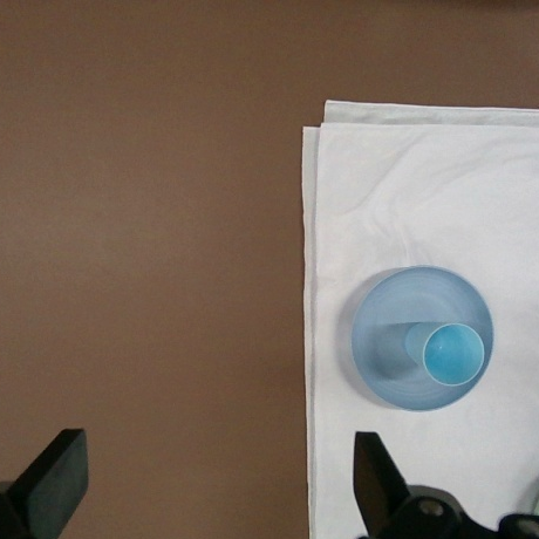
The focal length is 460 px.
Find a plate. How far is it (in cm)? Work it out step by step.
Position in the image: (390, 340)
Edge pixels: (350, 338), (493, 338)
Span in pixels = 493 − 350 = 143 px
Actual span ≈ 20.1 cm
Depth = focal length × actual span ÷ span in pixels = 460 × 20.1 ÷ 143 = 64.7 cm
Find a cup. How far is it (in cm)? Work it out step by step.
Position in the image: (454, 353)
Edge pixels: (408, 354), (484, 354)
Span in pixels = 484 − 408 = 76 px
Actual span ≈ 9.0 cm
Depth = focal length × actual span ÷ span in pixels = 460 × 9.0 ÷ 76 = 54.5 cm
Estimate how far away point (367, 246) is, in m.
0.62
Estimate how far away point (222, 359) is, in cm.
62.7
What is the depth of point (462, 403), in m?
0.64
